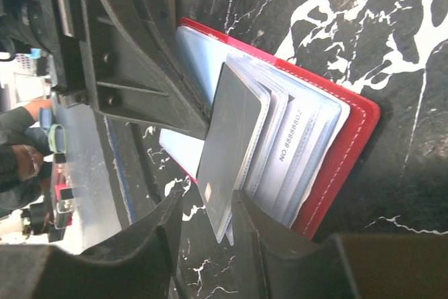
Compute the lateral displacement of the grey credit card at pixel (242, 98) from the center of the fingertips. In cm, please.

About 1.8 cm right, I think.

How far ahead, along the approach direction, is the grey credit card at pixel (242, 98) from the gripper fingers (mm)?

34 mm along the approach axis.

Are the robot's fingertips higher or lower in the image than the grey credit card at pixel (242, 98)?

The robot's fingertips are lower in the image.

